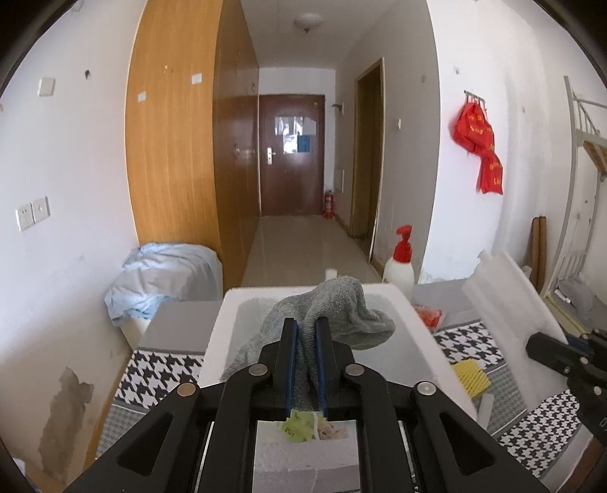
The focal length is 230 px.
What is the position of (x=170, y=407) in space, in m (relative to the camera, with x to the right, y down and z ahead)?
(-0.043, 0.046, 0.055)

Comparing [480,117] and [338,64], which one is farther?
[338,64]

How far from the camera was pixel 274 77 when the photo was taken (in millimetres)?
2760

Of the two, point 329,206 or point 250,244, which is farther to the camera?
point 329,206

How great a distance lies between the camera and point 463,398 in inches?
4.24

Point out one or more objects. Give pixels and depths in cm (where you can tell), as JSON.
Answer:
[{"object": "open white foam box", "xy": [402, 303], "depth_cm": 20.9}, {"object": "grey sock", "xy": [334, 303], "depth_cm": 12.3}, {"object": "yellow sponge", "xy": [470, 377], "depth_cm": 26.1}, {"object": "foam lid", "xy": [512, 300]}]

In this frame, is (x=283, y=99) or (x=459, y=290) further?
(x=283, y=99)

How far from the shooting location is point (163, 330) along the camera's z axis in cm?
38.1

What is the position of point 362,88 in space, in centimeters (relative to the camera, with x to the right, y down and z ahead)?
(65.1, -199.1, 203.7)

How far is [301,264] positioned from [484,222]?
66.08 inches

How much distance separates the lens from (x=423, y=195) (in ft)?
4.304

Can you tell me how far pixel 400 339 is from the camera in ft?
0.616

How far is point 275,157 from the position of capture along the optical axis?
11.076 feet

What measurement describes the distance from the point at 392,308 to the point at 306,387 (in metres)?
0.133

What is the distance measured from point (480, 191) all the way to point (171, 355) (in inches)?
69.67

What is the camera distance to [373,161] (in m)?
2.446

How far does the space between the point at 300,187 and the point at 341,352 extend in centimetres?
376.1

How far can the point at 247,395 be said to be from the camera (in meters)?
0.067
